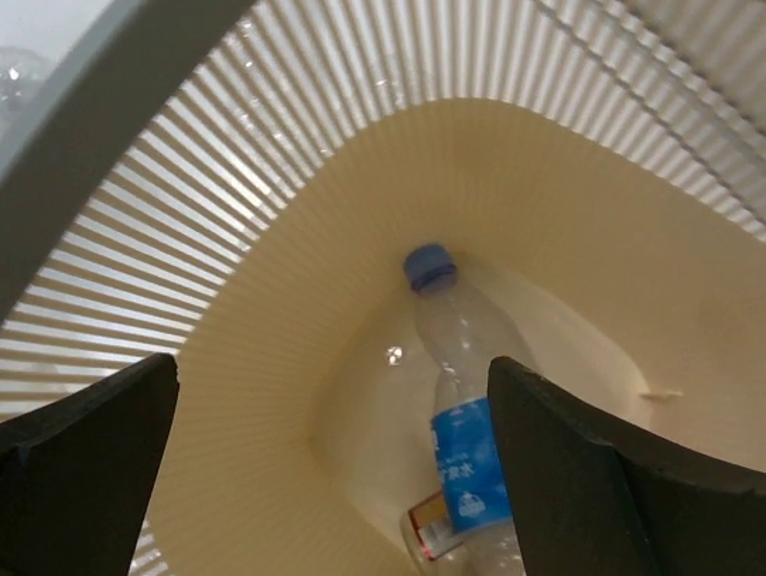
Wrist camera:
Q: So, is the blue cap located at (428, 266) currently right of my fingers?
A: yes
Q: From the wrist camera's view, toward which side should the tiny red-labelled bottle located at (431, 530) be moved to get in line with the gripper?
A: left
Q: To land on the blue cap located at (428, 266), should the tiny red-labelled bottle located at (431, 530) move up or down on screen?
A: up
